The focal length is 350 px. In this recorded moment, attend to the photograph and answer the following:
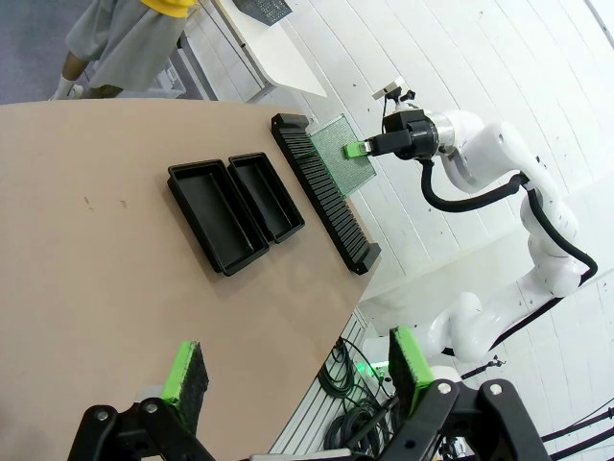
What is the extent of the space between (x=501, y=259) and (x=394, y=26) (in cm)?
151.4

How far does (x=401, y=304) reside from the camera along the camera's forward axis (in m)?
2.135

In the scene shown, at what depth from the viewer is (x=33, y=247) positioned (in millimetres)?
299

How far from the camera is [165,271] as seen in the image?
0.449m

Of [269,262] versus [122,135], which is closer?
[122,135]

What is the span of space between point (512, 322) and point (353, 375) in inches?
18.92

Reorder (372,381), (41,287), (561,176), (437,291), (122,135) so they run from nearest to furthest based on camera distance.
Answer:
(41,287) < (122,135) < (372,381) < (561,176) < (437,291)

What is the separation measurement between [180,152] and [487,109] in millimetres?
1767

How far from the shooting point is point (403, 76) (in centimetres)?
183.7

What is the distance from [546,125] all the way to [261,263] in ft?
6.015

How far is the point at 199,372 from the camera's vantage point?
12.6 cm

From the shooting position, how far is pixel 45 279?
0.982 ft

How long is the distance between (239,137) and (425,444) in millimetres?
756

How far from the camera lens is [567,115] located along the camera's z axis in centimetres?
148.0

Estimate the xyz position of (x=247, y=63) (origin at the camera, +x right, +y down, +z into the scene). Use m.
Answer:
(-0.411, -1.198, 2.205)

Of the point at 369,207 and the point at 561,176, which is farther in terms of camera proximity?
the point at 369,207

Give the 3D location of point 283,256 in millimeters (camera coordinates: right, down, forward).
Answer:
(-45, 43, 695)

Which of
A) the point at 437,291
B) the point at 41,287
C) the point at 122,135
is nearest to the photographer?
the point at 41,287

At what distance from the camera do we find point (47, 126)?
36.1 centimetres

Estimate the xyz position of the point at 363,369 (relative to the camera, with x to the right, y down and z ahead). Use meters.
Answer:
(0.176, 0.411, 1.003)

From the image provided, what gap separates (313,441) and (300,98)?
1.962 m

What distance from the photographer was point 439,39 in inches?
66.45

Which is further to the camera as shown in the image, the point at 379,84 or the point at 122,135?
the point at 379,84
